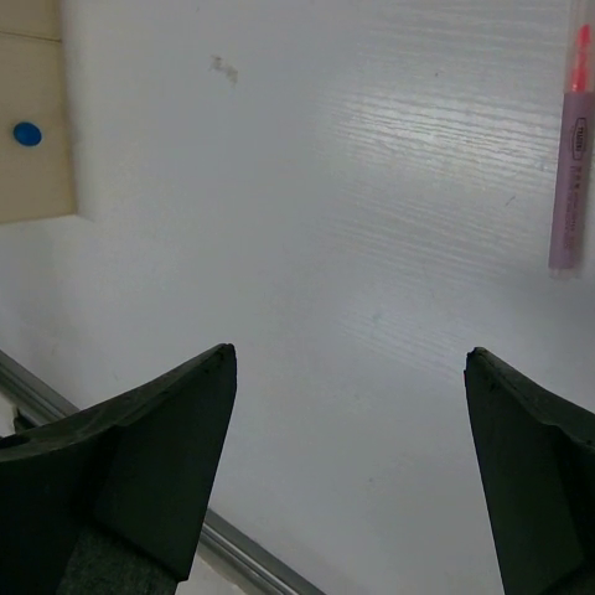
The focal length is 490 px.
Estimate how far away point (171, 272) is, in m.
0.397
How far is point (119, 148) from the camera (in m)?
0.394
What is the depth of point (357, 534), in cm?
35.5
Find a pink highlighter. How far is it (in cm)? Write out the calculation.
Position in the image: (575, 179)
Endpoints: (562, 137), (591, 140)
Apparent size = sqrt((591 - 562)^2 + (140 - 137)^2) = 29 px
Physical size ≈ 1.2 cm
Depth = focal length * physical size / apparent size = 490 * 1.2 / 29 = 20.3 cm
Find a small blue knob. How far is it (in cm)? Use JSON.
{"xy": [27, 135], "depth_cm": 39.8}
